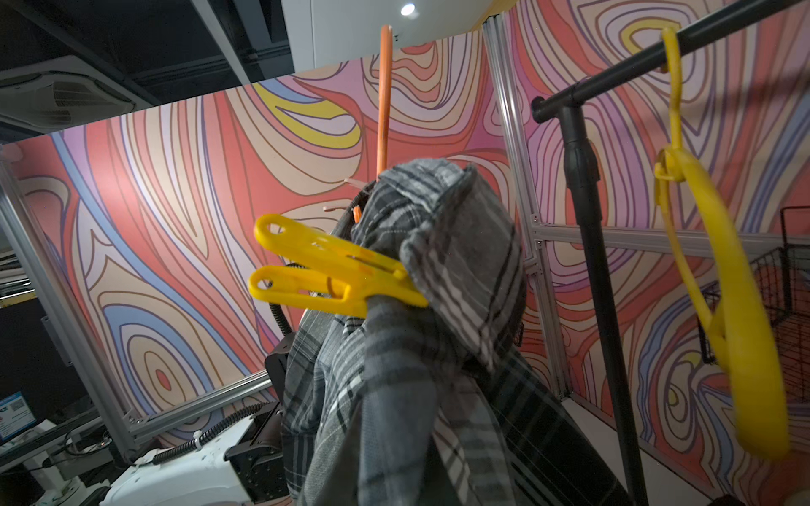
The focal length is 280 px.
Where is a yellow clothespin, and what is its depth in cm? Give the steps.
Pixel: (350, 273)
Endpoints: (333, 312), (345, 240)
Span in the image = √((345 − 333)² + (312 − 240)²) = 73 px
Real span ≈ 2.4 cm
Depth = focal length × real span ÷ span in the image = 280 × 2.4 ÷ 73 = 9.2 cm
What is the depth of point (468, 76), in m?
0.691
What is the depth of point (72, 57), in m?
1.804
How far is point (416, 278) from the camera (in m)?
0.085
